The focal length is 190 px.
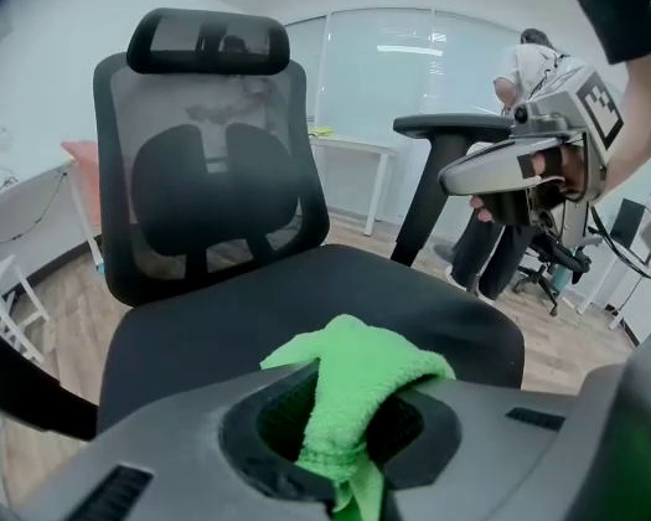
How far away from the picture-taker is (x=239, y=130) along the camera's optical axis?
0.33 m

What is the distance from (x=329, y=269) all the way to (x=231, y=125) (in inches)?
14.43

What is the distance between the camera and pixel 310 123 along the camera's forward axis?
78.26 inches

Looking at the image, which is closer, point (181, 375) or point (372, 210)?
point (181, 375)

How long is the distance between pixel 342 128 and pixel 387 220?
1162 mm

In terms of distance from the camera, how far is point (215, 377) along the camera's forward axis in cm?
16.1

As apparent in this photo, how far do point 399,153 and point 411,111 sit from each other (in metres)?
0.45

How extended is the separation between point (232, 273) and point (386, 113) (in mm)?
2095

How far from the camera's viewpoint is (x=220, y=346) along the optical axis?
200mm

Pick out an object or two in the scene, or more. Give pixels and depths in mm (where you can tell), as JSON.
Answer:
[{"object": "seat", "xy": [226, 328], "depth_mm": 228}, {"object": "cloth", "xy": [362, 372]}]

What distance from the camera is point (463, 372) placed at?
0.16 meters

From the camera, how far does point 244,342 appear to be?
210 mm

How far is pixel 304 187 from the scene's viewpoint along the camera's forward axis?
0.42 m

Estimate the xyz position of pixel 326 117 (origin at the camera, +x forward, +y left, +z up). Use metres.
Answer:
(1.871, 0.000, 1.664)

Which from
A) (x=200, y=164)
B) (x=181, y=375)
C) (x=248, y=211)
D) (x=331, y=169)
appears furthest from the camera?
(x=331, y=169)

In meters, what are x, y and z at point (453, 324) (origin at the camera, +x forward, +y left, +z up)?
(0.224, -0.182, -0.090)

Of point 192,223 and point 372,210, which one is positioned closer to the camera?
point 192,223

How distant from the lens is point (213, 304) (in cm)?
27.0
